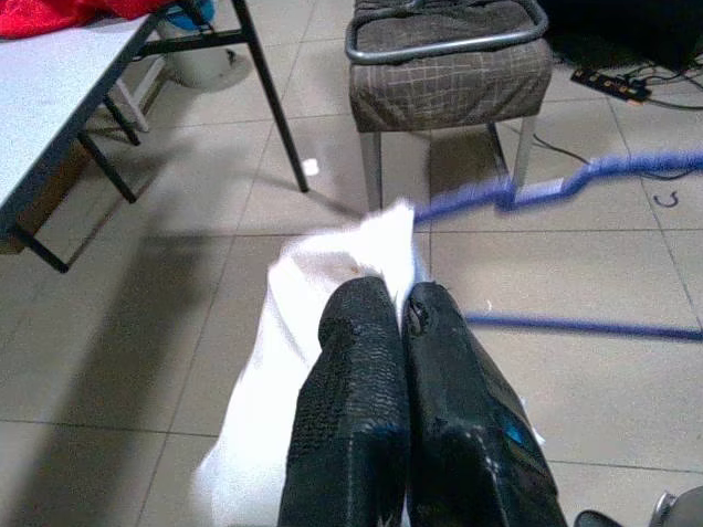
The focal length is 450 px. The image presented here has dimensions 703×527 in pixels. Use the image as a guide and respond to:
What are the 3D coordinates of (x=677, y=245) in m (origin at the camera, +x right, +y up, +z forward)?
(0.734, 0.040, 1.010)

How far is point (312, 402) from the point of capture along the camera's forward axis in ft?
0.203

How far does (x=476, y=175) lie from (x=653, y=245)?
1.463 ft

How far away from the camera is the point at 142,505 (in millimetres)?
844

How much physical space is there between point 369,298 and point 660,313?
1.052 meters

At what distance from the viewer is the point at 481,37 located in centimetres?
89.6

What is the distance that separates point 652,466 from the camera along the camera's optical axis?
0.769 m

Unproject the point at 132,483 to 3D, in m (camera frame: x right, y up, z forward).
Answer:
(-0.422, -0.423, 0.867)

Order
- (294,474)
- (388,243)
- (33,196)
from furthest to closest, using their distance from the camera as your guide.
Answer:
(33,196)
(388,243)
(294,474)

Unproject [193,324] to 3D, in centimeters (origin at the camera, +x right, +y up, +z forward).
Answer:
(-36.7, -14.3, 105.4)

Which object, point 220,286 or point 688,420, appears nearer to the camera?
point 688,420

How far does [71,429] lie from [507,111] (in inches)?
44.23

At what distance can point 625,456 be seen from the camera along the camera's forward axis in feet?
2.560

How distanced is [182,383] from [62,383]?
0.288 m

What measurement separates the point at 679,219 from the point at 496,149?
46.3 centimetres

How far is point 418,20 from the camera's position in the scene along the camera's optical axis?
3.253 ft

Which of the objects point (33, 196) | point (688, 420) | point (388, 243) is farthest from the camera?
point (688, 420)

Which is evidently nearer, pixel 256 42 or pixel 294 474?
pixel 294 474

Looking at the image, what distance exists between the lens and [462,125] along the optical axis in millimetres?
943

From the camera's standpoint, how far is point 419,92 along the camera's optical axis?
0.883m

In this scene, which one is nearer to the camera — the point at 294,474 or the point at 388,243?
the point at 294,474

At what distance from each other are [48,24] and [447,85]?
25.40 inches

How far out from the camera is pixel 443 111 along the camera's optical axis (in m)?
0.916
